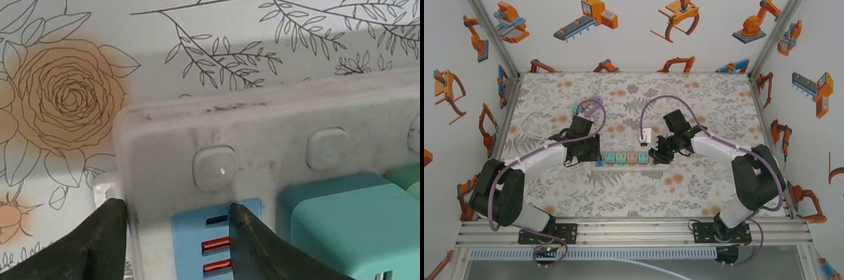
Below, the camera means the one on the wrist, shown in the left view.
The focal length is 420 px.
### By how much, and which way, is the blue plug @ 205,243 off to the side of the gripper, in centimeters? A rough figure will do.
1 cm to the right

